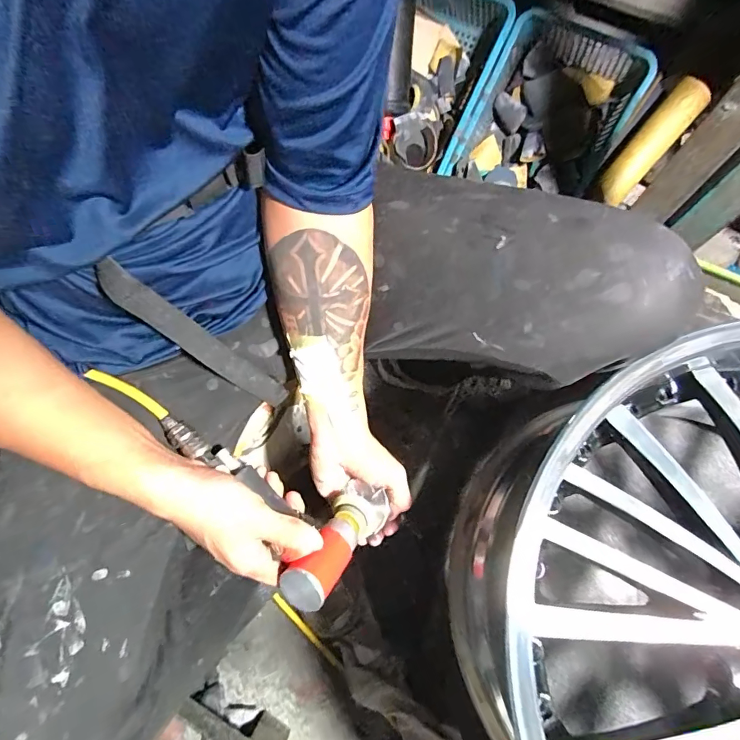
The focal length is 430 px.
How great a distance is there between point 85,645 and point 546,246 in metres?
0.443

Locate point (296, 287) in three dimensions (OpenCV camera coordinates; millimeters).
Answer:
(-61, -69, 360)

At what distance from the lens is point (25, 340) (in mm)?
339

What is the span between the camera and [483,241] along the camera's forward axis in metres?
0.336

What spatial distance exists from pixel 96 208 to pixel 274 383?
0.215 metres

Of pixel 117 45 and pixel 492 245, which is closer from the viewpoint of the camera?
pixel 117 45

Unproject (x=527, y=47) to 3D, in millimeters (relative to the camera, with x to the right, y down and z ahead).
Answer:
(271, -557, 740)

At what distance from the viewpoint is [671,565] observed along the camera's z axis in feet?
1.187

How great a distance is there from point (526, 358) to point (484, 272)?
0.081m

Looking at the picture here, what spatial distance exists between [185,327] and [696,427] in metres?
0.651

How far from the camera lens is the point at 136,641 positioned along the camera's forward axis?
335 millimetres

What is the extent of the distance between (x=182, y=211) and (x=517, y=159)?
68.5 cm

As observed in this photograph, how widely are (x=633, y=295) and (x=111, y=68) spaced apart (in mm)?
332

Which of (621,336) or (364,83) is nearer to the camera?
(364,83)

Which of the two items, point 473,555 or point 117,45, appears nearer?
point 117,45

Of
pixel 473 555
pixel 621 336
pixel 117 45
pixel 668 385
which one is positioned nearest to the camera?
pixel 117 45

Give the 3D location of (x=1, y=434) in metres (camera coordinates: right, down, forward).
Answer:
(-0.268, 0.047, 0.313)

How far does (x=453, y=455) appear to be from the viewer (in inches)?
29.73

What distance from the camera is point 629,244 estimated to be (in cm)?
29.6

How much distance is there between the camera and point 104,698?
30.5 centimetres

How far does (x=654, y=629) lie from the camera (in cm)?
32.3

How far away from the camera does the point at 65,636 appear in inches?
12.06

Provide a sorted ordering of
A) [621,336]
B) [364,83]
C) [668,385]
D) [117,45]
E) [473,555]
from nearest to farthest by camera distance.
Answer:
1. [117,45]
2. [364,83]
3. [621,336]
4. [668,385]
5. [473,555]
